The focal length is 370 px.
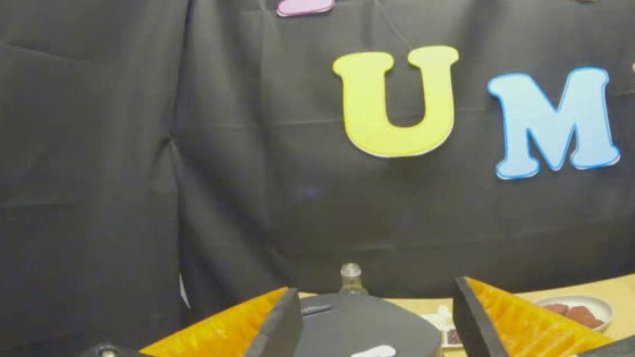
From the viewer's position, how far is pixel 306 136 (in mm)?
1021

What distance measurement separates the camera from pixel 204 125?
1.10 meters

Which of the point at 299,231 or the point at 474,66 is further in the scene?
the point at 299,231

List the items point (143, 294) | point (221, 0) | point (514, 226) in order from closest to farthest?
point (514, 226), point (143, 294), point (221, 0)

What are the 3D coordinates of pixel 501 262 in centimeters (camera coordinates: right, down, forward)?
(48.4, 28.4, 87.9)

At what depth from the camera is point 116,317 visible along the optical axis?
2.789 feet

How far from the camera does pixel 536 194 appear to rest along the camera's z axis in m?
0.84

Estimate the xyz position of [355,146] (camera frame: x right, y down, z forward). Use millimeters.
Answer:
(103, -98, 982)

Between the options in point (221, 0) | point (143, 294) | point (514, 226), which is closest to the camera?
point (514, 226)

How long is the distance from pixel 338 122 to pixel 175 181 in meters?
0.59

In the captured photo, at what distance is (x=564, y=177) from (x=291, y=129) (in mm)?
782

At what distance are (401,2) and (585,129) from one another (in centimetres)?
68.9

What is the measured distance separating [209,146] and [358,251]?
572 millimetres

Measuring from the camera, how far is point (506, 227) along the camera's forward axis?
87.2 centimetres

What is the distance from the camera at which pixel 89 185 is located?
0.84 metres

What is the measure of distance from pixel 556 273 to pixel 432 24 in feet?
2.95

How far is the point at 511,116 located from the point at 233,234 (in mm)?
905

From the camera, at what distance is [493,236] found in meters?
0.88

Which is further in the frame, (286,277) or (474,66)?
(286,277)

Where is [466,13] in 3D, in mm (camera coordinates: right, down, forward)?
(425, -534, 873)

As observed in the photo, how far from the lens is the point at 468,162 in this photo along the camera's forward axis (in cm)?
89.6

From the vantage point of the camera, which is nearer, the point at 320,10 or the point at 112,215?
the point at 112,215

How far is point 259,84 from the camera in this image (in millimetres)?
1059
